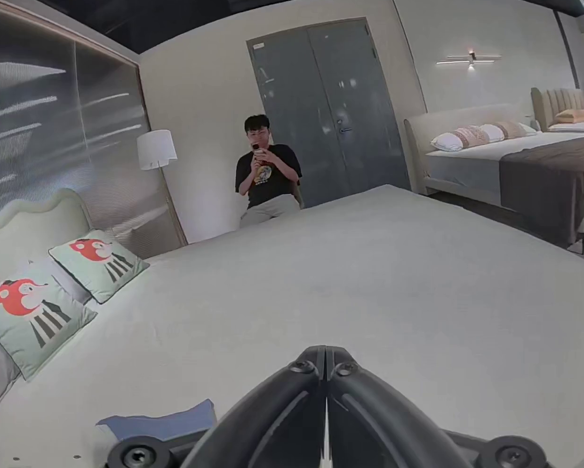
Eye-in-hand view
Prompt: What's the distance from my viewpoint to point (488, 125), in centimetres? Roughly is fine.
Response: Approximately 236 cm

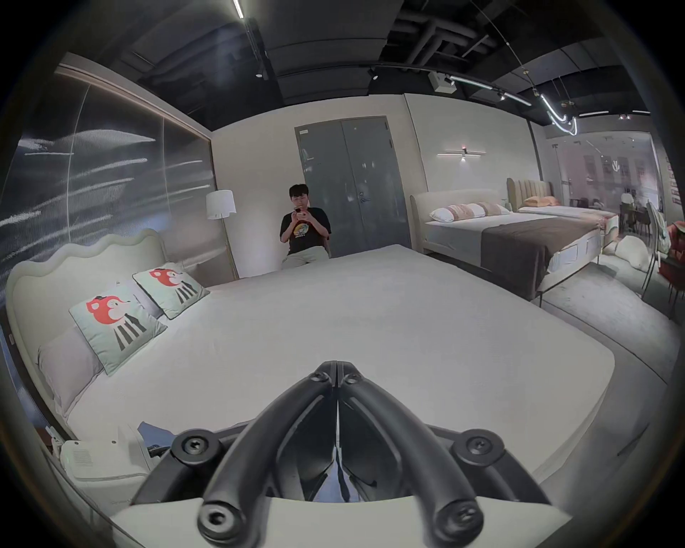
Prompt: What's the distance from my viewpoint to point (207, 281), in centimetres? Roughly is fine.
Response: Approximately 211 cm

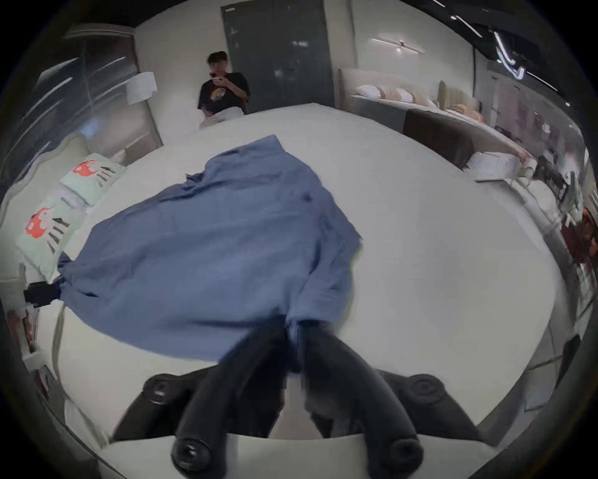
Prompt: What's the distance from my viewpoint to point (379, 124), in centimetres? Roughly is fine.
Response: Approximately 50 cm

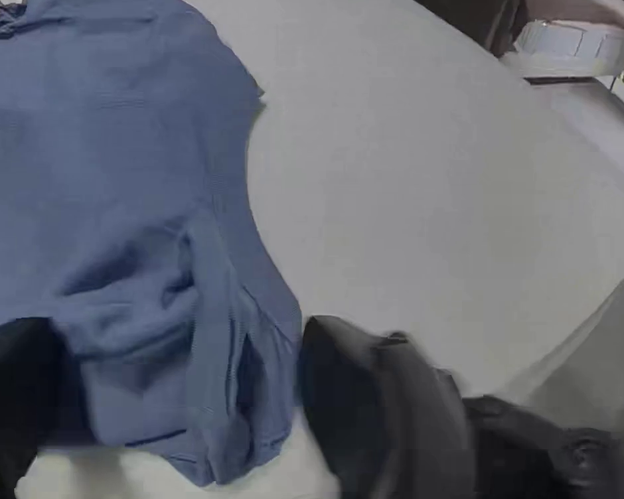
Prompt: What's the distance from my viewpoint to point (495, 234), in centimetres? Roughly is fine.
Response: Approximately 23 cm

